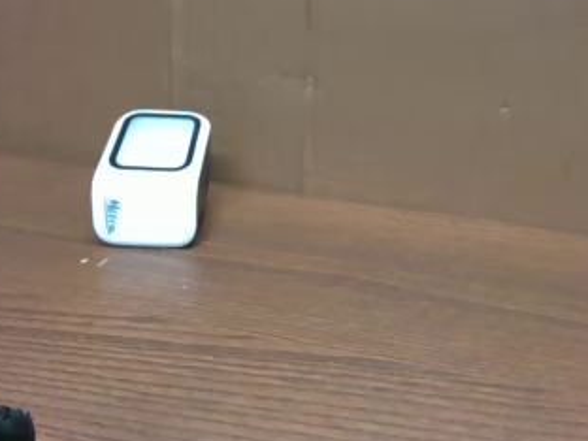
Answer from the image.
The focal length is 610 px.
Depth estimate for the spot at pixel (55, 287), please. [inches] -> Roughly 18.9 inches.
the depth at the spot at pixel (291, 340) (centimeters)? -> 42.7 centimeters, roughly.
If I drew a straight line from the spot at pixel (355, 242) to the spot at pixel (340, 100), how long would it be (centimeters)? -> 14.6 centimeters
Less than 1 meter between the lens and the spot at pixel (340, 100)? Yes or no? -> yes
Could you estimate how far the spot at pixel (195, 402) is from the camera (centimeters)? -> Close to 36.8 centimeters.
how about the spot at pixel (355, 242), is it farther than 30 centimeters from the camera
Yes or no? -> yes
